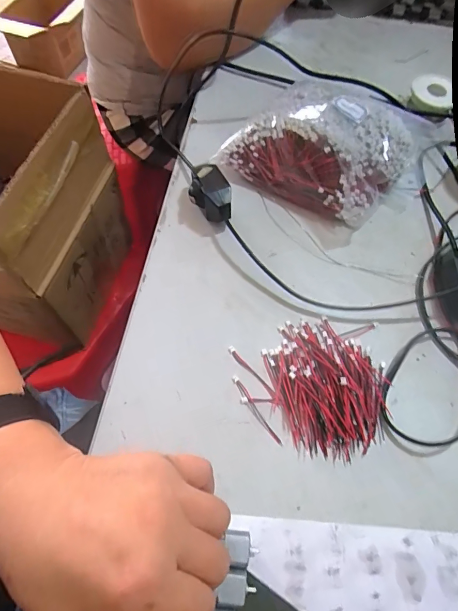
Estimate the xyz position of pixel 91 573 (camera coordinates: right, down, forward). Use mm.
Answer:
(-59, 115, 170)

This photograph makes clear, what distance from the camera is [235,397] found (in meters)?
0.295

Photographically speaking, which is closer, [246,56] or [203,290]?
[203,290]

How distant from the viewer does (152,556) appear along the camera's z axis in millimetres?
174

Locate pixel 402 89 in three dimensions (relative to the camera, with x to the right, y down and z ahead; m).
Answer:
(0.205, -0.255, 0.468)

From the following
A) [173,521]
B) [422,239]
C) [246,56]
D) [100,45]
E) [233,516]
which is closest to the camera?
[173,521]

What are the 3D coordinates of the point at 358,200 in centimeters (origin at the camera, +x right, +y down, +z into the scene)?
(11.7, -9.5, 35.8)

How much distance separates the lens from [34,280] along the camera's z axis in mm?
445

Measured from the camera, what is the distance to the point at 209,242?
1.166 ft

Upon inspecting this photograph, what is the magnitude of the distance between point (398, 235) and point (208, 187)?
0.597 feet

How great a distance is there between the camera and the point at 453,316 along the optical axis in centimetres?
32.7

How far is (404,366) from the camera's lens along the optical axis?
0.312 metres

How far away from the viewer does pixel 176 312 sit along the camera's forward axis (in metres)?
0.325

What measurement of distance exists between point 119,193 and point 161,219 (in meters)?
0.271

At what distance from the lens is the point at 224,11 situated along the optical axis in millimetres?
430

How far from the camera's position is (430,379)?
0.310m

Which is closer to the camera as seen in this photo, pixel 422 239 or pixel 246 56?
pixel 422 239

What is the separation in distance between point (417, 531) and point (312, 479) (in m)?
0.073

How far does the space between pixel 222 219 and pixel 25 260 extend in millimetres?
224

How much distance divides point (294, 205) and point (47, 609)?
1.088 feet

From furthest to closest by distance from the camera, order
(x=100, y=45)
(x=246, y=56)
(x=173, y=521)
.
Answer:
(x=100, y=45), (x=246, y=56), (x=173, y=521)

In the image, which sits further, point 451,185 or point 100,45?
point 100,45

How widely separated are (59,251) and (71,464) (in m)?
0.331
